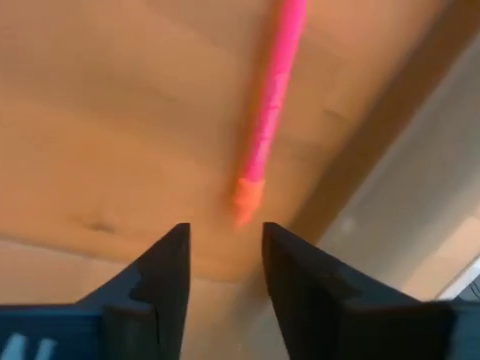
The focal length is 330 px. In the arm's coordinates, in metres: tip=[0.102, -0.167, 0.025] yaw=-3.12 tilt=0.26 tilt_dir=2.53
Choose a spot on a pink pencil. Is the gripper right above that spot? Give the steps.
Pink pencil: at (248, 196)
Going straight down, the gripper lands at: (208, 185)
Offset right in the picture ≈ 0.018 m
Offset up in the picture ≈ -0.007 m
Picture right, in the arm's axes = (cos(yaw), sin(yaw)) = (cos(-3.12), sin(-3.12)) = (-1.000, -0.022)
Picture up, in the arm's axes = (-sin(yaw), cos(yaw)) = (0.022, -1.000)
Move = offset right * picture right + offset up * picture up = 0.018 * (-1.000, -0.022) + (-0.007) * (0.022, -1.000) = (-0.018, 0.007) m
New position = tip + move = (0.102, -0.167) + (-0.018, 0.007) = (0.084, -0.160) m
Distance to move = sqrt((-0.018)^2 + 0.007^2) = 0.019 m
Lined up (within 0.02 m)? 0.019 < 0.02, so yes
